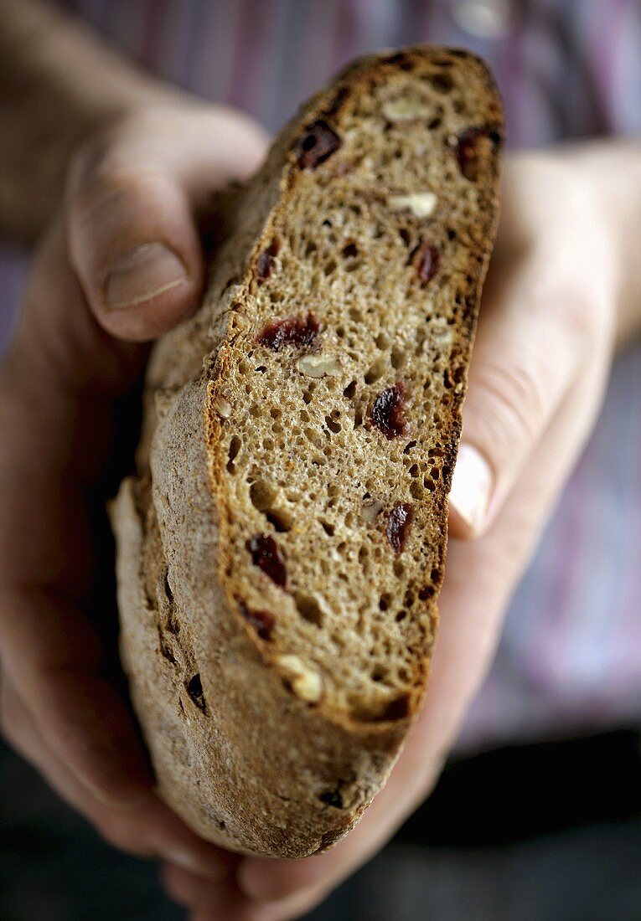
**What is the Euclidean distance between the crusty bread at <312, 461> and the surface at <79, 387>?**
roughly 11.7 centimeters

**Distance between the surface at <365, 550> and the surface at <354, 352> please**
It comes to 4.7 centimeters.

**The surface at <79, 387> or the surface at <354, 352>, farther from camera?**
The surface at <79, 387> is farther.

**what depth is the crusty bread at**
I'd say 27.8 centimeters.

